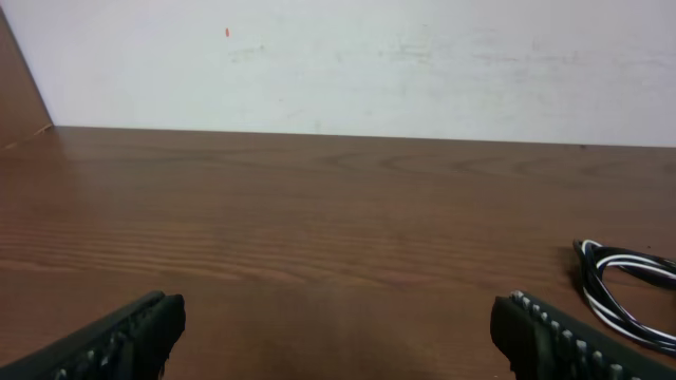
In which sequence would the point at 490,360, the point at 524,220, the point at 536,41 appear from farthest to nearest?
the point at 536,41 > the point at 524,220 > the point at 490,360

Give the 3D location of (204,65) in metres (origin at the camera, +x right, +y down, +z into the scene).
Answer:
(-0.223, -0.204, 0.560)

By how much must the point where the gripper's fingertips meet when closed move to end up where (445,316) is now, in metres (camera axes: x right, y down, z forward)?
(0.090, 0.073, 0.195)

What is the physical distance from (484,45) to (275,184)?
38.5 cm

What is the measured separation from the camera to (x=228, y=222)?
15.49 inches

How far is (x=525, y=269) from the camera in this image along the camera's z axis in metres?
0.339

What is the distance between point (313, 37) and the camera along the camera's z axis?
53.3cm

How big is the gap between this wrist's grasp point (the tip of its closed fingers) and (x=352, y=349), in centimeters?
19.0

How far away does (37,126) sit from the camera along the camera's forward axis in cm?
59.7

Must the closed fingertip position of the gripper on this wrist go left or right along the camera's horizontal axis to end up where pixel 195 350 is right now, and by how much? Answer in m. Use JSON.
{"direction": "left", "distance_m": 0.109}

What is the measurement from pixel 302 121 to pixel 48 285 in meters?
0.411

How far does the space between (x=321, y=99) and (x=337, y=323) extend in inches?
15.73

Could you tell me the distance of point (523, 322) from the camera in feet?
0.259

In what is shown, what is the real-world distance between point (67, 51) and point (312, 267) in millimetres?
565

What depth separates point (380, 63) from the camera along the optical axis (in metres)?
0.549

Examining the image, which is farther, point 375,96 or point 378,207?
point 375,96

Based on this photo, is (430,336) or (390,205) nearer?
(430,336)

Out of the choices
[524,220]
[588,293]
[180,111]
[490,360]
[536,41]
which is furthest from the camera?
[180,111]

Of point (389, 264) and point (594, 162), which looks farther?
point (594, 162)

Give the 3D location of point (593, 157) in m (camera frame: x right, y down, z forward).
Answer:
(0.416, -0.054, 0.560)

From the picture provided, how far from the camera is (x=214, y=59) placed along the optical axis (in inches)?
21.84

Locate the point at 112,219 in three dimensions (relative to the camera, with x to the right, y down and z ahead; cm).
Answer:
(-26.4, 3.3, 39.5)

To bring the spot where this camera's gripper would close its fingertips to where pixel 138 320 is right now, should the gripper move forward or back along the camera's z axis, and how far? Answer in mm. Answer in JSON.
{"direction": "back", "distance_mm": 20}

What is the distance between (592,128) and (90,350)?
72.9 centimetres

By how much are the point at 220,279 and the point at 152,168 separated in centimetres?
26.7

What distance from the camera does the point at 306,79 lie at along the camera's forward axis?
56.5 cm

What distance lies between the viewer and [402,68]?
21.66 inches
